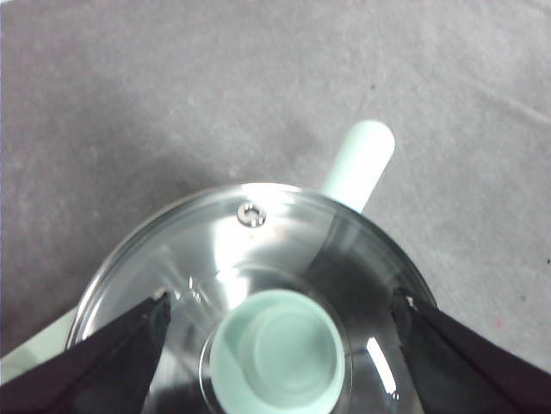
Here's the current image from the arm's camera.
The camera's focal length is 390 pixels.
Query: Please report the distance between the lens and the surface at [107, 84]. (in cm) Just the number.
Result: 36.8
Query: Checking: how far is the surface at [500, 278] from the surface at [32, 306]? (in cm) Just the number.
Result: 38.5
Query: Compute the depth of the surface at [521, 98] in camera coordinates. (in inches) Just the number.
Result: 18.0
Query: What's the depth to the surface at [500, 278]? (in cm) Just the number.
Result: 35.7
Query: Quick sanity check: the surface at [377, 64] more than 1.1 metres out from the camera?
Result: No.
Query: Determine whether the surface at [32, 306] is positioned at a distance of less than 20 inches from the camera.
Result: Yes.
